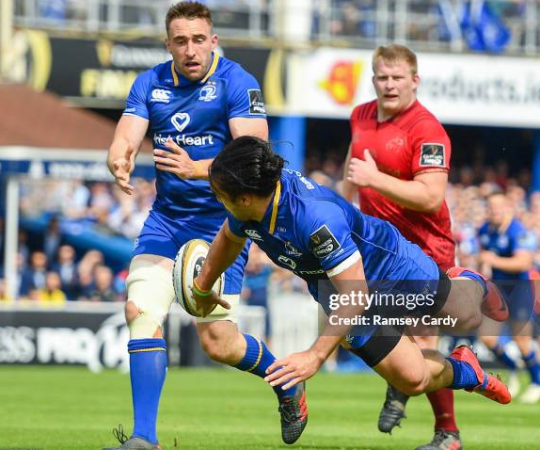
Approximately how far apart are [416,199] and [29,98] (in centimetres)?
3124

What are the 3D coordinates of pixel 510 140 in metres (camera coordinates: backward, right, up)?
(-64.57, 5.68, 1.99)

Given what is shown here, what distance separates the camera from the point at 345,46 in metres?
54.3

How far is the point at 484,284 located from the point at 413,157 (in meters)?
1.27

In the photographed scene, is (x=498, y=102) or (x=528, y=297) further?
(x=498, y=102)

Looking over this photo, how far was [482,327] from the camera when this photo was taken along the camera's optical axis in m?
19.9

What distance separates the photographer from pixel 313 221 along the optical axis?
45.5ft

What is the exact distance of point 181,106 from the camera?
57.1 ft

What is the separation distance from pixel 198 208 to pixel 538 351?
22779 mm

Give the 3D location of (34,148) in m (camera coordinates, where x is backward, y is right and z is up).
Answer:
(-43.15, -3.72, 1.21)

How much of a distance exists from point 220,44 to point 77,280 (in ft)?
37.9

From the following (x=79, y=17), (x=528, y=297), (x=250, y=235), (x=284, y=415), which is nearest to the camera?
(x=250, y=235)

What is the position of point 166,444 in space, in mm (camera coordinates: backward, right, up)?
(-18841, -710, -1515)

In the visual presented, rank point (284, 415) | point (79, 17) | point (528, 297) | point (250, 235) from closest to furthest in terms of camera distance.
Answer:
1. point (250, 235)
2. point (284, 415)
3. point (528, 297)
4. point (79, 17)

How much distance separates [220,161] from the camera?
13.7m

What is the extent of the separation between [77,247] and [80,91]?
7680 mm

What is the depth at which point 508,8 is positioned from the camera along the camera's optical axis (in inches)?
2217

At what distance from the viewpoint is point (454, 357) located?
16907 millimetres

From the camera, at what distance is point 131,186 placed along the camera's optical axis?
16.5 metres

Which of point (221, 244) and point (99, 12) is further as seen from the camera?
point (99, 12)

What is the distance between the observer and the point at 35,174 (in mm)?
41558

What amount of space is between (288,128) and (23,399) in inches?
1076

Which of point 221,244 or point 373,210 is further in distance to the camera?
point 373,210
